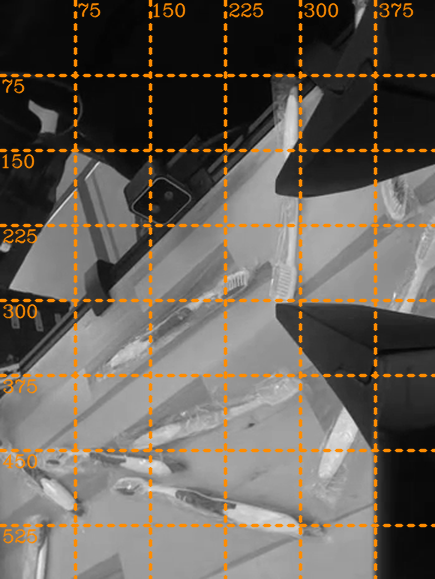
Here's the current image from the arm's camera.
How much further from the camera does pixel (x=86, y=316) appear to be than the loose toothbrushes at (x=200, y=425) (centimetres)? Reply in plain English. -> 13.1 cm, approximately.
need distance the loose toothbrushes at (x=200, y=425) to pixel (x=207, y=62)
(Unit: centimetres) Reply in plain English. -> ~30.1 cm
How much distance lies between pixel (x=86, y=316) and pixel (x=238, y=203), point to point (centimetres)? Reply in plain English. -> Around 22.2 cm.
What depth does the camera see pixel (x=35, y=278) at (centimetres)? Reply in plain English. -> I'd say 226.3 cm.
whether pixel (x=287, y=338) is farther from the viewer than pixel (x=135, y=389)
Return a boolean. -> False
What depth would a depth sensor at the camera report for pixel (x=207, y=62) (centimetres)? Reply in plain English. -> Estimated at 33.7 cm.
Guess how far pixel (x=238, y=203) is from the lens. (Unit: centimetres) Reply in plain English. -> About 34.8 cm from the camera.
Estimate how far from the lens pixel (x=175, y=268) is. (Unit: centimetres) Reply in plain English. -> The camera is 38.2 cm from pixel (x=175, y=268).
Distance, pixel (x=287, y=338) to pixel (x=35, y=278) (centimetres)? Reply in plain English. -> It's about 224.1 cm.
